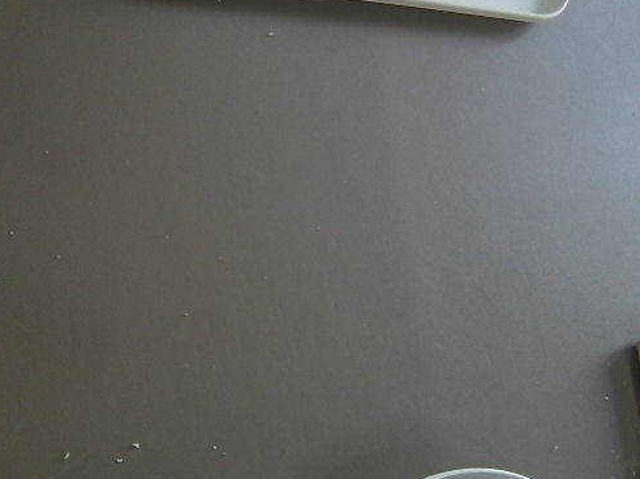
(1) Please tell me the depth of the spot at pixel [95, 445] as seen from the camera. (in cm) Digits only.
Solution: 25.9
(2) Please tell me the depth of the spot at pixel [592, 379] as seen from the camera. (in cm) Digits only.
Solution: 37.3
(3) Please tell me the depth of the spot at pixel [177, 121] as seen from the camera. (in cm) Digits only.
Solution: 29.9
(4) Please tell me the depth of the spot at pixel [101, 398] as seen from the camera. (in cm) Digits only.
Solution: 26.3
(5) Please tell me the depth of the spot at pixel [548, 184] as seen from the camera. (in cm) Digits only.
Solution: 38.8
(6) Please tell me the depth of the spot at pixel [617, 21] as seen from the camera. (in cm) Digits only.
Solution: 44.4
